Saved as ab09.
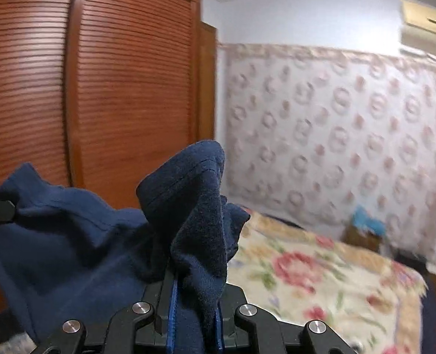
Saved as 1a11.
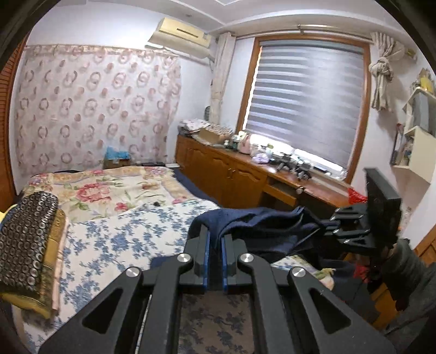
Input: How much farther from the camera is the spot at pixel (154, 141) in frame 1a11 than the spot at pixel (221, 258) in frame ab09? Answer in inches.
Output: 80.3 in.
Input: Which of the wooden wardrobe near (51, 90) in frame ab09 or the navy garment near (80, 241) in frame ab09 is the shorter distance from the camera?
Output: The navy garment.
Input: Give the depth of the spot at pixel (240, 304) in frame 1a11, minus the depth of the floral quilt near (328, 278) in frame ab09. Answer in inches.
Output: -24.2 in.
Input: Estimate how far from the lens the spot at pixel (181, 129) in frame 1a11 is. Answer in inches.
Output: 92.3 in.
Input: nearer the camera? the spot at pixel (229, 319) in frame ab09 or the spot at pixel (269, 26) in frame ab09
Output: The spot at pixel (229, 319) in frame ab09.
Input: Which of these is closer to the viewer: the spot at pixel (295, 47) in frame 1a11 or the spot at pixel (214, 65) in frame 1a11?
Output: The spot at pixel (295, 47) in frame 1a11.
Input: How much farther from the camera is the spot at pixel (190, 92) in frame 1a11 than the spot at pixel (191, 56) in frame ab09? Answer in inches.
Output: 40.9 in.
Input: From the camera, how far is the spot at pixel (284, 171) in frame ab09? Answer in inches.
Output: 78.6 in.
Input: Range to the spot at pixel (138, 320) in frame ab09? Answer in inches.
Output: 2.4 in.
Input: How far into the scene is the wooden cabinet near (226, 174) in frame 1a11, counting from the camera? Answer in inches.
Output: 69.0 in.
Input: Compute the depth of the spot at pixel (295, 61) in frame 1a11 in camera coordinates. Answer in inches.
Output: 56.4 in.
